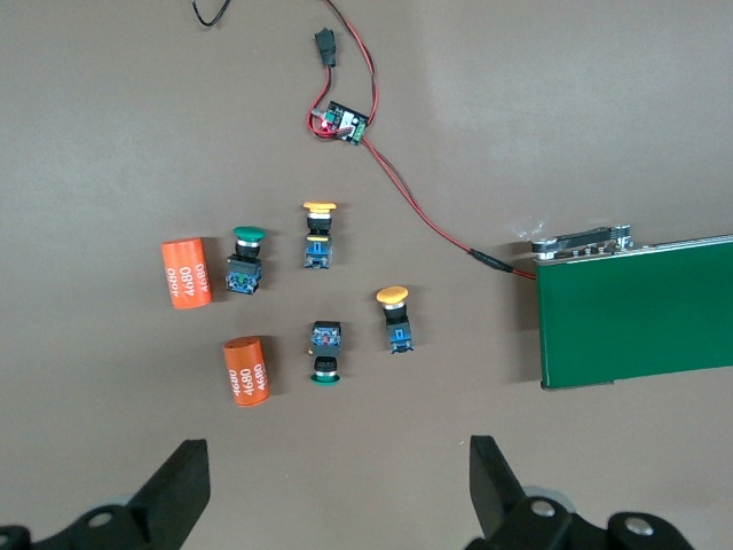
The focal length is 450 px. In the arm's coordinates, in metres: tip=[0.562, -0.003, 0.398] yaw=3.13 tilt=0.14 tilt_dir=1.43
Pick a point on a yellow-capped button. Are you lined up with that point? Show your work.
Yellow-capped button: at (393, 295)
Going straight down, the gripper lands at: (367, 257)
Error right in the picture ≈ 0.031 m
Error up in the picture ≈ -0.042 m
Picture right, in the arm's axes = (cos(yaw), sin(yaw)) = (cos(3.13), sin(3.13)) = (-1.000, 0.012)
Picture up, in the arm's axes = (-sin(yaw), cos(yaw)) = (-0.012, -1.000)
Move = error right × picture right + error up × picture up = 0.031 × (-1.000, 0.012) + (-0.042) × (-0.012, -1.000) = (-0.030, 0.042) m
Goal = tip + move = (0.562, -0.003) + (-0.030, 0.042) = (0.532, 0.039) m
Length of the move = √((-0.030)² + 0.042²) = 0.052 m
Lined up (within 0.02 m)? 0.052 ≥ 0.02, so no
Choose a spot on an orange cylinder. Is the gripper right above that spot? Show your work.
Orange cylinder: at (187, 274)
Going straight down, the gripper lands at: (367, 257)
Error right in the picture ≈ -0.214 m
Error up in the picture ≈ -0.010 m
Picture right, in the arm's axes = (cos(yaw), sin(yaw)) = (cos(3.13), sin(3.13)) = (-1.000, 0.012)
Picture up, in the arm's axes = (-sin(yaw), cos(yaw)) = (-0.012, -1.000)
Move = error right × picture right + error up × picture up = -0.214 × (-1.000, 0.012) + (-0.010) × (-0.012, -1.000) = (0.214, 0.007) m
Goal = tip + move = (0.562, -0.003) + (0.214, 0.007) = (0.776, 0.004) m
Length of the move = √(0.214² + 0.007²) = 0.214 m
Lined up (within 0.02 m)? 0.214 ≥ 0.02, so no
